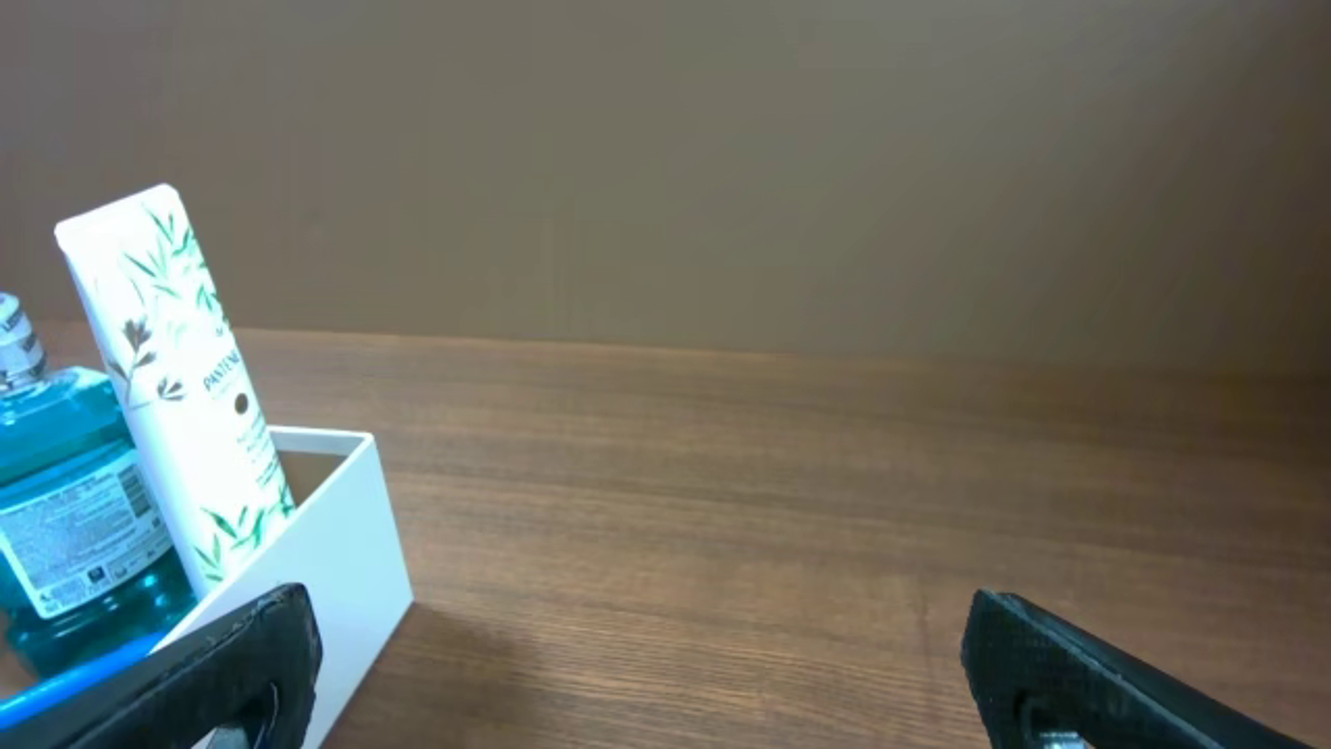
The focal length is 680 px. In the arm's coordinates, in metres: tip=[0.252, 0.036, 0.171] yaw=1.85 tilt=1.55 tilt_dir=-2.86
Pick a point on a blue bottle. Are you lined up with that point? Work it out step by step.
Blue bottle: at (94, 585)
Going straight down, the gripper lands: below the image
Offset right in the image ~ -0.248 m
Offset up in the image ~ 0.149 m
Image right, in the arm's axes = (cos(yaw), sin(yaw)) = (cos(1.85), sin(1.85)) = (-0.276, 0.961)
Image up, in the arm's axes = (-sin(yaw), cos(yaw)) = (-0.961, -0.276)
Move = offset right * image right + offset up * image up = -0.248 * (-0.276, 0.961) + 0.149 * (-0.961, -0.276) = (-0.075, -0.279) m
Goal = tip + move = (0.252, 0.036) + (-0.075, -0.279) = (0.177, -0.243) m
Distance to move = sqrt((-0.075)**2 + (-0.279)**2) = 0.289 m
Lined up (within 0.02 m)? 0.289 >= 0.02, so no
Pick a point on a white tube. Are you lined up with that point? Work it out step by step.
White tube: at (163, 336)
Going straight down, the gripper lands: below the image
Offset right in the image ~ -0.181 m
Offset up in the image ~ 0.152 m
Image right, in the arm's axes = (cos(yaw), sin(yaw)) = (cos(1.85), sin(1.85)) = (-0.276, 0.961)
Image up, in the arm's axes = (-sin(yaw), cos(yaw)) = (-0.961, -0.276)
Move = offset right * image right + offset up * image up = -0.181 * (-0.276, 0.961) + 0.152 * (-0.961, -0.276) = (-0.096, -0.216) m
Goal = tip + move = (0.252, 0.036) + (-0.096, -0.216) = (0.156, -0.180) m
Distance to move = sqrt((-0.096)**2 + (-0.216)**2) = 0.236 m
Lined up (within 0.02 m)? 0.236 >= 0.02, so no
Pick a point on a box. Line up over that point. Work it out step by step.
Box: at (335, 552)
Going straight down, the gripper lands: below the image
Offset right in the image ~ -0.139 m
Offset up in the image ~ 0.150 m
Image right, in the arm's axes = (cos(yaw), sin(yaw)) = (cos(1.85), sin(1.85)) = (-0.276, 0.961)
Image up, in the arm's axes = (-sin(yaw), cos(yaw)) = (-0.961, -0.276)
Move = offset right * image right + offset up * image up = -0.139 * (-0.276, 0.961) + 0.150 * (-0.961, -0.276) = (-0.106, -0.175) m
Goal = tip + move = (0.252, 0.036) + (-0.106, -0.175) = (0.146, -0.139) m
Distance to move = sqrt((-0.106)**2 + (-0.175)**2) = 0.205 m
Lined up to begin with (within 0.02 m)? 0.205 >= 0.02, so no
